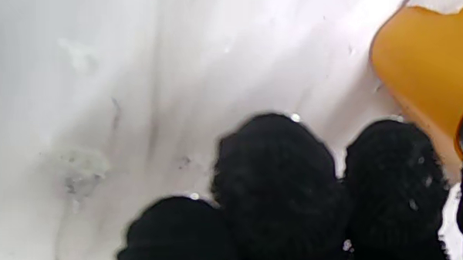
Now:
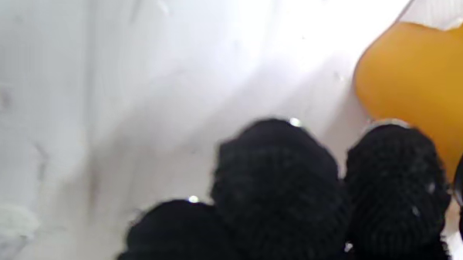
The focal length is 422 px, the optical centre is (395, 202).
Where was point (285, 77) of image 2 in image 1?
[309, 49]
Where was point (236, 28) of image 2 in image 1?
[272, 8]
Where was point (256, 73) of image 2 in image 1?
[286, 46]
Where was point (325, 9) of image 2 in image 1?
out of view
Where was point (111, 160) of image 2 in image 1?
[168, 115]
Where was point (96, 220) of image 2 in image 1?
[153, 165]
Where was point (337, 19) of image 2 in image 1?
[353, 1]
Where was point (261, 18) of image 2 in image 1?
out of view
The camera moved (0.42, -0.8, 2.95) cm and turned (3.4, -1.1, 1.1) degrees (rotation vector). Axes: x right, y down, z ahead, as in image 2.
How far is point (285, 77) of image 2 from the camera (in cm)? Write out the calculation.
Same point in image 1: (309, 49)
Lens distortion: small
Without the rotation = (309, 49) rotated by (-3.4, 1.1, -1.1) degrees = (316, 79)
Parallax in x = 316 - 285 = 31 px
Pixels from centre = 316 - 395 = -79 px
Depth = (focal length * move right - pixels from centre * move ahead) / parallax = (422 * 0.42 - (-79) * 2.95) / 31 = (177.24 - (-233.05)) / 31 = 410.29 / 31 = 13.2 cm
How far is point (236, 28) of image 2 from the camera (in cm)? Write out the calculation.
Same point in image 1: (272, 8)
Lens distortion: small
Without the rotation = (272, 8) rotated by (-3.4, 1.1, -1.1) degrees = (280, 41)
Parallax in x = 280 - 236 = 44 px
Pixels from centre = 280 - 395 = -115 px
Depth = (focal length * move right - pixels from centre * move ahead) / parallax = (422 * 0.42 - (-115) * 2.95) / 44 = (177.24 - (-339.25)) / 44 = 516.49 / 44 = 11.7 cm
